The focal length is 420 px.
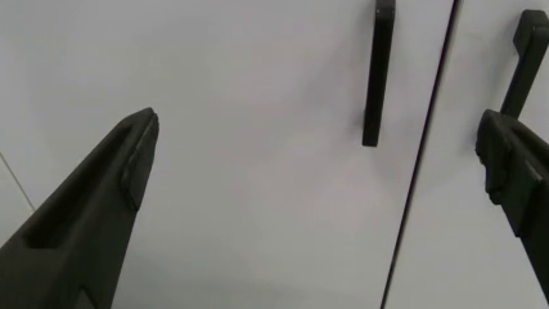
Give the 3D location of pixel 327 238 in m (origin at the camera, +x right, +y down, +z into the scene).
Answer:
(0.046, 0.072, 0.361)

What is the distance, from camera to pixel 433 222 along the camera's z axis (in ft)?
1.047

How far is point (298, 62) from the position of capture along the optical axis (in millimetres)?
253

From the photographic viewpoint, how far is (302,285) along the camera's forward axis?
1.361 ft

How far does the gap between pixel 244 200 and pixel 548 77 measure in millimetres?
232

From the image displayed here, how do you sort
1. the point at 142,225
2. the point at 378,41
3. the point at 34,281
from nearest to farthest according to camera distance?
the point at 34,281 → the point at 378,41 → the point at 142,225

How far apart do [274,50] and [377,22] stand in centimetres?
6.9

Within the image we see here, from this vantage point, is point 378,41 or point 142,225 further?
point 142,225

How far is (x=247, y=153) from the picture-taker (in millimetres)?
315

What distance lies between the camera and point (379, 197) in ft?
1.035

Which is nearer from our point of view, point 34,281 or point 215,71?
point 34,281

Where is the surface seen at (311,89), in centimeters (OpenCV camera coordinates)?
(2.4, -4.2, 26.5)

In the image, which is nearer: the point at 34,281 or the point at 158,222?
the point at 34,281

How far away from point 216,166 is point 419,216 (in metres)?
0.162

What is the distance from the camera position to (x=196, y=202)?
0.369m

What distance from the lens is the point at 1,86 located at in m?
0.328

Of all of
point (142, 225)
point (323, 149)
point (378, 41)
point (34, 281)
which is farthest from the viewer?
point (142, 225)

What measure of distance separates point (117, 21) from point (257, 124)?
112mm

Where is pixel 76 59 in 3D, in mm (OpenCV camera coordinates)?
(-137, -66, 291)

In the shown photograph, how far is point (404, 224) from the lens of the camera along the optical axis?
334 millimetres

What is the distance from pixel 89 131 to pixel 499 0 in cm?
30.2

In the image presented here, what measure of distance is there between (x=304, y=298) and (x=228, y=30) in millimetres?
290

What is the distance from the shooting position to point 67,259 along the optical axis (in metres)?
0.074
